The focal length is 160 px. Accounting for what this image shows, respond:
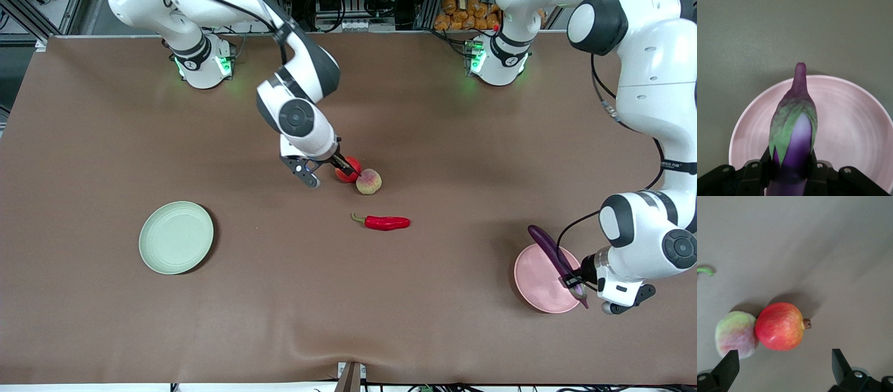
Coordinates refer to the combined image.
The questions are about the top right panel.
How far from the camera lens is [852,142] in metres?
0.194

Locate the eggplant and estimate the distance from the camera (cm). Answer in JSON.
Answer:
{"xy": [793, 130], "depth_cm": 10.1}

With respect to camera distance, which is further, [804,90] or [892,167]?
[892,167]

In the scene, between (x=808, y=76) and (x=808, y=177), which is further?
(x=808, y=76)

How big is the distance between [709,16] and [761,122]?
5.57 inches

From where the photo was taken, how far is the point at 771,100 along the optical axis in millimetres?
184

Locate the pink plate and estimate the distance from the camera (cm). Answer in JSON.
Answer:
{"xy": [861, 126], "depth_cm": 18.9}

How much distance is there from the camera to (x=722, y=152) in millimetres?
210

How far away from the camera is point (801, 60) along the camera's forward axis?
195 millimetres

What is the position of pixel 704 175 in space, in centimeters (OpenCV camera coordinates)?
(-6.0, 5.1, 10.5)

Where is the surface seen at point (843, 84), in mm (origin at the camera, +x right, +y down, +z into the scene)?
(53, -15, 172)

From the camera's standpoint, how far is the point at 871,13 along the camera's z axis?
0.188 metres

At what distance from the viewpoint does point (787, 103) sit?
0.109 metres

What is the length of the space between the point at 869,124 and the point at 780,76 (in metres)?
0.123

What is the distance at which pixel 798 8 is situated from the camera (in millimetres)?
189

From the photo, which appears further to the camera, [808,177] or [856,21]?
[856,21]

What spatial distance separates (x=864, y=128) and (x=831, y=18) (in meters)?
0.139

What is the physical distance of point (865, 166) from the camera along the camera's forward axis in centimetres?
19.4

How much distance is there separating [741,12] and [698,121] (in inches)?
5.74
